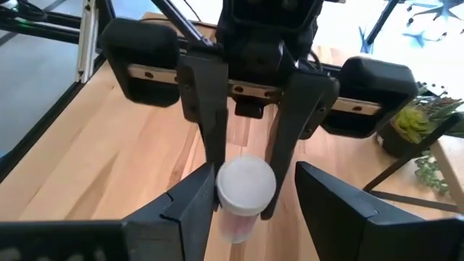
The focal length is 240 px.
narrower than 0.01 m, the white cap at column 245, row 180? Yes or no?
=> No.
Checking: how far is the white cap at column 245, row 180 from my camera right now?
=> Roughly 9.9 cm.
